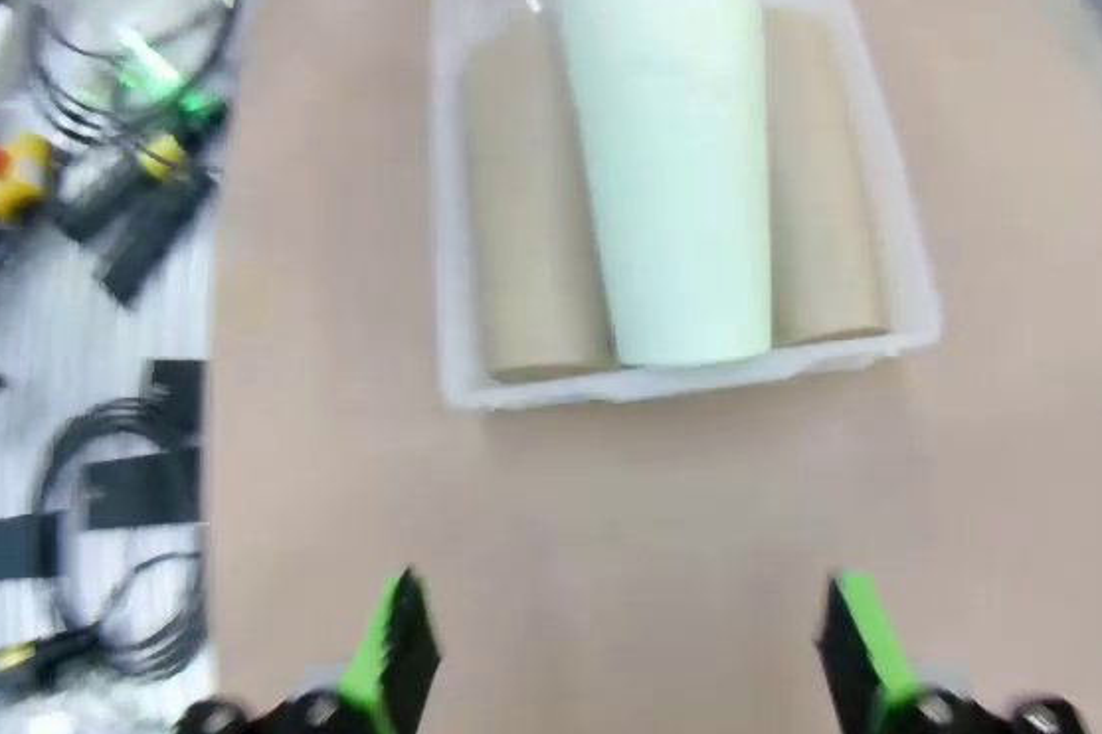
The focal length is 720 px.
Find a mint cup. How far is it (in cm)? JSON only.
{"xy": [657, 20], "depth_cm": 23.6}
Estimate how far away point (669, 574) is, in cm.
33.4
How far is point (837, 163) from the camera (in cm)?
30.1
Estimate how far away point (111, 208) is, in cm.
56.5
